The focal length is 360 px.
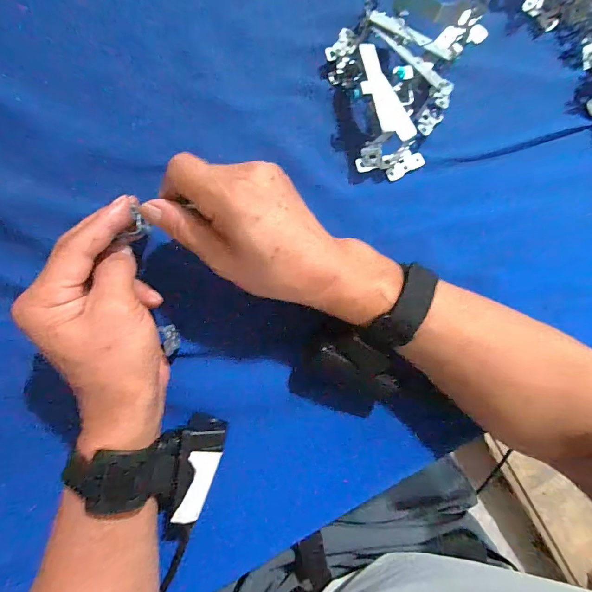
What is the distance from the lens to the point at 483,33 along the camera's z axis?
31.8cm

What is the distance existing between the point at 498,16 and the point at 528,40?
1.36 inches

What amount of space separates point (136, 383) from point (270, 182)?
0.147 meters

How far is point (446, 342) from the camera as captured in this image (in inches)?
9.56

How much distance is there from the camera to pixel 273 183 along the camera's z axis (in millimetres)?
221

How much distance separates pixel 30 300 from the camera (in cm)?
20.4

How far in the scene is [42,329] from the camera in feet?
0.664

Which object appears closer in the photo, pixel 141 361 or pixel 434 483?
pixel 141 361

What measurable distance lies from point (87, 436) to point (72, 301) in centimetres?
8.2

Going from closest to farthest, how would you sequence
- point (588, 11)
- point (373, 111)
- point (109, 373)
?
1. point (109, 373)
2. point (373, 111)
3. point (588, 11)

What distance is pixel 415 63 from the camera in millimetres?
279

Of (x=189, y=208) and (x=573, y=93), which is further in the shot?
(x=573, y=93)

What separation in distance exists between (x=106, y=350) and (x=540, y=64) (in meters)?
0.425

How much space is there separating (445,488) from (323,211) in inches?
12.37

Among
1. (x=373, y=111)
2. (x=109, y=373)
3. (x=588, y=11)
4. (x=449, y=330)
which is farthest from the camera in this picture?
(x=588, y=11)

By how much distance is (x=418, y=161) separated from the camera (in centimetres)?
30.5

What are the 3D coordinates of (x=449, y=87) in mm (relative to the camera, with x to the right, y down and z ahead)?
(131, -178, 309)

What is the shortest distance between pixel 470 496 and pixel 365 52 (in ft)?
1.460

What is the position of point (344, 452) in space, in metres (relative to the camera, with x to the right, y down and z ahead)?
(0.041, 0.133, 0.307)

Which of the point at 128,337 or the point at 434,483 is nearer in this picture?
the point at 128,337

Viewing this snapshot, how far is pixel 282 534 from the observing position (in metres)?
0.302

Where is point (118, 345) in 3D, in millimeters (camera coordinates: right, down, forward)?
(-105, 29, 212)

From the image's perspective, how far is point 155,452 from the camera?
9.51 inches
